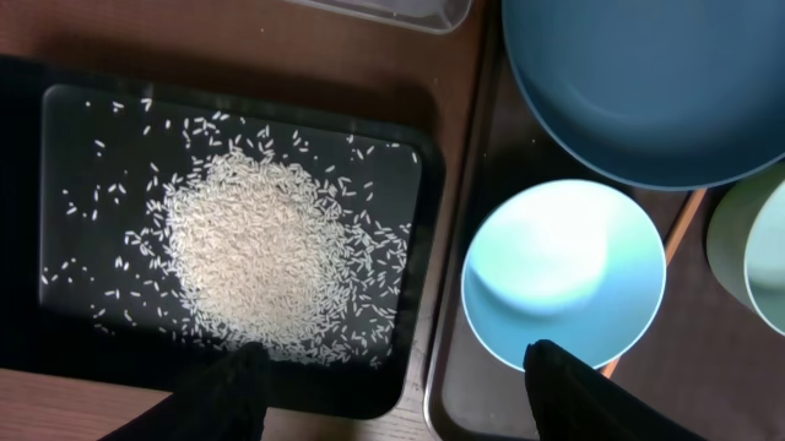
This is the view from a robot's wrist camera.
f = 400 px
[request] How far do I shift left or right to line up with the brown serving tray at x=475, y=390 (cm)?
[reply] Close to 5.9 cm to the right.
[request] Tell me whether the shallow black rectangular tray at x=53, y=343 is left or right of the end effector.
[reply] The answer is left.
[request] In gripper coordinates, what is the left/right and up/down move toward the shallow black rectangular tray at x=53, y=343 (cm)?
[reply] Go 23.3 cm to the left and 12.1 cm down.
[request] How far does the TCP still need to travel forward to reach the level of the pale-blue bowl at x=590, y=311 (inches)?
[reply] 5.6 in from the fingertips.
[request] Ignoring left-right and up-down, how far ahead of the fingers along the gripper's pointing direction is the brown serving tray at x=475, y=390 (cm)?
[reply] Still 13.8 cm.
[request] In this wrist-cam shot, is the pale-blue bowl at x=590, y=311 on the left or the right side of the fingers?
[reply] Right, no doubt.
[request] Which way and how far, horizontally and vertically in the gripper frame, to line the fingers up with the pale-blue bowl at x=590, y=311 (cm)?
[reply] To line the gripper up with the pale-blue bowl at x=590, y=311 in its own frame, it should move 13.2 cm to the right and 10.1 cm down.
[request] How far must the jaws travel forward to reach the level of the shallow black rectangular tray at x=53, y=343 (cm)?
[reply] Approx. 13.3 cm.
